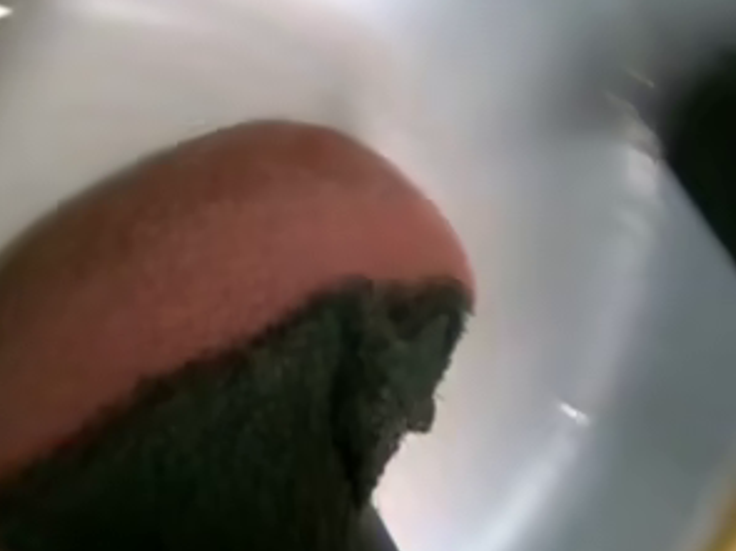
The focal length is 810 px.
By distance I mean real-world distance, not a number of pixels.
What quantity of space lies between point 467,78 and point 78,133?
0.044 m

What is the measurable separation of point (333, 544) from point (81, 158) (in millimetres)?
42

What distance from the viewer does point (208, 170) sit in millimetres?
77

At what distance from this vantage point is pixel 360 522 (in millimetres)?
75

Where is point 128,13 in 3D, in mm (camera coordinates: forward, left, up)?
(71, 22, 24)

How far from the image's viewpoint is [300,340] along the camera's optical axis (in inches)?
2.89

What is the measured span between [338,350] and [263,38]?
3.2cm

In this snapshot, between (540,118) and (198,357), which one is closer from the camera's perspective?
(198,357)

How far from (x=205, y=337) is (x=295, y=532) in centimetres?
1.9

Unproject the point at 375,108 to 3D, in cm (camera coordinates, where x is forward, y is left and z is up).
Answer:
(8.9, -0.1, 1.8)

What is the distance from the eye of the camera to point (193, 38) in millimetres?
76

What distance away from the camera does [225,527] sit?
70 millimetres

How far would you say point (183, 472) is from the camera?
0.071m

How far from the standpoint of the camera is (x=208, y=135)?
0.262ft

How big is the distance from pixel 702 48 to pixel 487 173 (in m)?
0.030

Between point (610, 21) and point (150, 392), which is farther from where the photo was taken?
point (610, 21)

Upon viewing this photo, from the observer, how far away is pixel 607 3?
0.097 m

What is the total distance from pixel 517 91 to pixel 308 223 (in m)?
0.036

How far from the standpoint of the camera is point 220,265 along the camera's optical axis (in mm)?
74

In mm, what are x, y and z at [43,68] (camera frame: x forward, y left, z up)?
(70, 29, 18)

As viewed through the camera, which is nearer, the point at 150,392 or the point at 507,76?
the point at 150,392
